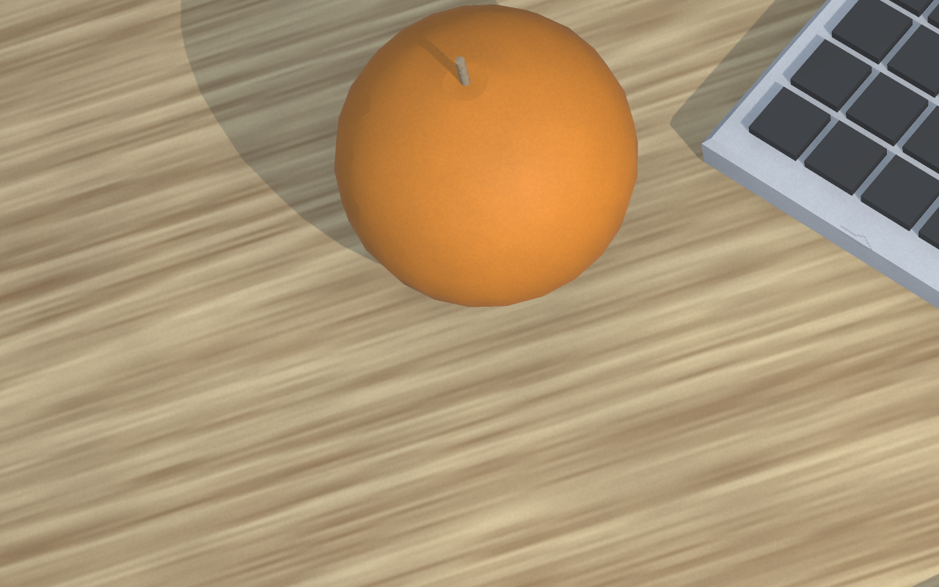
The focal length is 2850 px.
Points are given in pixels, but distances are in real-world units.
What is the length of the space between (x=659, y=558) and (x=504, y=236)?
9.4cm

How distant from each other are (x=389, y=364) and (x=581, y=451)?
2.39 inches

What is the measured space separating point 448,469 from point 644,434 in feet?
0.176

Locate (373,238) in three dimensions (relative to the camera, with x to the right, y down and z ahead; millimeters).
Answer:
(-25, -14, 754)

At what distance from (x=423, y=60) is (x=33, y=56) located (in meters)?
0.162

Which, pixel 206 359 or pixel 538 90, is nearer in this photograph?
pixel 538 90

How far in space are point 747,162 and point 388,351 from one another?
112 millimetres

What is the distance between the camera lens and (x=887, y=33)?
79.3 centimetres

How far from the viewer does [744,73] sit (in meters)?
0.814

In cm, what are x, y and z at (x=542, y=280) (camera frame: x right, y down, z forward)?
(1.9, -0.3, 75.1)

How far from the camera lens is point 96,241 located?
32.26 inches

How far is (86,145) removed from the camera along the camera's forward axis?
2.741 ft

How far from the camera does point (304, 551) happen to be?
0.764 m

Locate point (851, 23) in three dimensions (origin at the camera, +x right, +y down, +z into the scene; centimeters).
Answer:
(10.7, -7.5, 79.7)

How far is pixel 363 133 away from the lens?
74.6 cm

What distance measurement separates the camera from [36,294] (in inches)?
32.05

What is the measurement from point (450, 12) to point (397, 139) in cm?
4.5

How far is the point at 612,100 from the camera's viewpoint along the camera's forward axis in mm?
750

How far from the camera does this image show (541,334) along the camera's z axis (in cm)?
78.4

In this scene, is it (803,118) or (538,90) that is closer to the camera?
(538,90)
